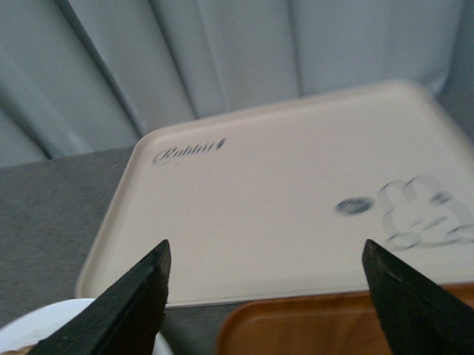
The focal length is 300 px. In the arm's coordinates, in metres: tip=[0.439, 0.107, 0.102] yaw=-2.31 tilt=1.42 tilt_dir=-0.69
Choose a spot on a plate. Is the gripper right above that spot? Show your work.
Plate: at (33, 327)
Where the gripper would land: below the picture
Error right in the picture ≈ -0.221 m
Error up in the picture ≈ 0.049 m
Picture right, in the arm's axes = (cos(yaw), sin(yaw)) = (cos(-2.31), sin(-2.31)) = (-0.674, -0.739)
Picture up, in the arm's axes = (-sin(yaw), cos(yaw)) = (0.739, -0.674)
Move = error right × picture right + error up × picture up = -0.221 × (-0.674, -0.739) + 0.049 × (0.739, -0.674) = (0.185, 0.130) m
Target = tip + move = (0.439, 0.107) + (0.185, 0.130) = (0.624, 0.237) m
Distance to move = √(0.185² + 0.130²) = 0.226 m
Lined up (within 0.02 m)? 0.226 ≥ 0.02, so no
